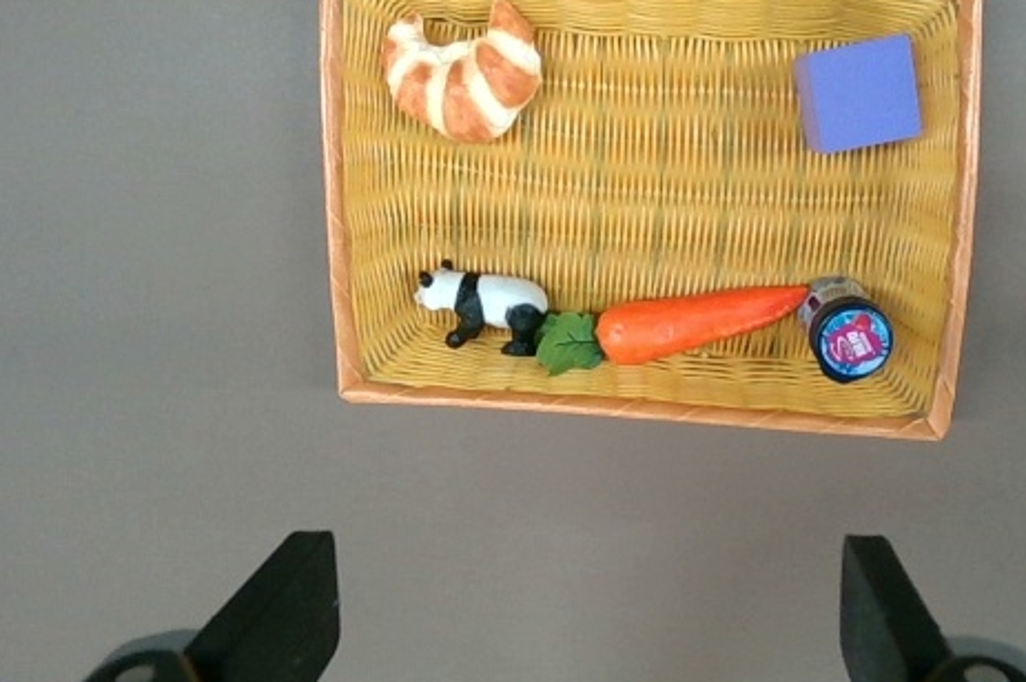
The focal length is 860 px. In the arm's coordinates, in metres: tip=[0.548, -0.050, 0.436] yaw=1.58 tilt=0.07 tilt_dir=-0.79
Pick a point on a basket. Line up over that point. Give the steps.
Basket: at (659, 173)
Going straight down, the gripper lands at: (658, 268)
Gap right in the picture ≈ 0.002 m
Gap up in the picture ≈ 0.065 m
Picture right, in the arm's axes = (cos(yaw), sin(yaw)) = (cos(1.58), sin(1.58)) = (-0.009, 1.000)
Picture up, in the arm's axes = (-sin(yaw), cos(yaw)) = (-1.000, -0.009)
Move = gap right × picture right + gap up × picture up = 0.002 × (-0.009, 1.000) + 0.065 × (-1.000, -0.009) = (-0.065, 0.001) m
Goal = tip + move = (0.548, -0.050) + (-0.065, 0.001) = (0.483, -0.049) m
Length of the move = √((-0.065)² + 0.001²) = 0.065 m
Lined up before the move (within 0.02 m)? 0.065 ≥ 0.02, so no
